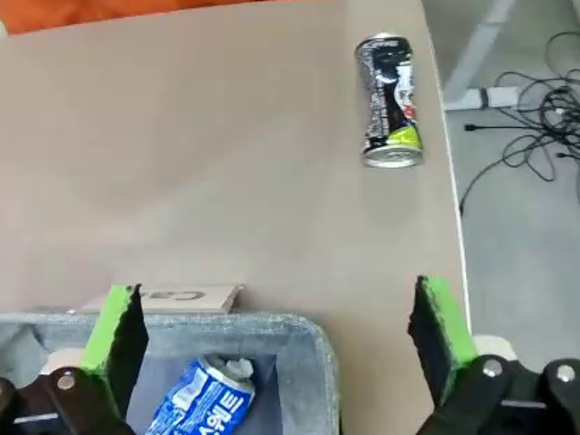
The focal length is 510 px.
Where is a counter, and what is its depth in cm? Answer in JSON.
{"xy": [127, 165], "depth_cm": 46.2}
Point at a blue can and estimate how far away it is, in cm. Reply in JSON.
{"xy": [196, 406], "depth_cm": 34.0}
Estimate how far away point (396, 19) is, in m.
0.487
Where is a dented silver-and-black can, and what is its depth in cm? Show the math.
Position in the image: (389, 102)
Edge pixels: (385, 34), (394, 167)
Span in pixels = √((394 - 385)² + (167 - 34)²) = 133 px
True span ≈ 11.6 cm
Distance from the camera = focal length × true span / span in pixels = 510 × 11.6 / 133 = 44.5 cm
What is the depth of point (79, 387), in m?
0.095
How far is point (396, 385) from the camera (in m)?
0.374
